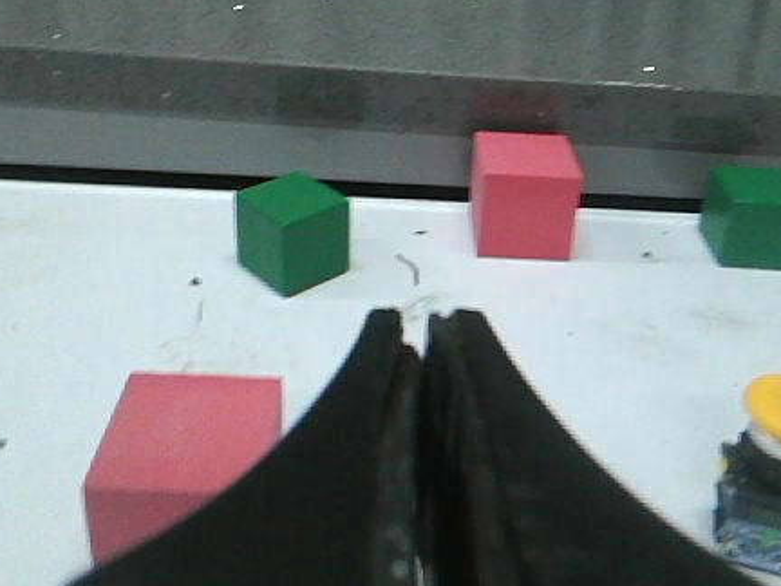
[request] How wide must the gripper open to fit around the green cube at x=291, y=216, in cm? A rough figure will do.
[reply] 6 centimeters
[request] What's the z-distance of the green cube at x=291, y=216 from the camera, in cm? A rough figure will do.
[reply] 48 centimeters
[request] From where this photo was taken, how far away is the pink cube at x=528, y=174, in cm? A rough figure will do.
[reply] 53 centimeters
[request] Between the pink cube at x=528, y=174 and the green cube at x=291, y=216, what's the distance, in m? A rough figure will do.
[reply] 0.14 meters
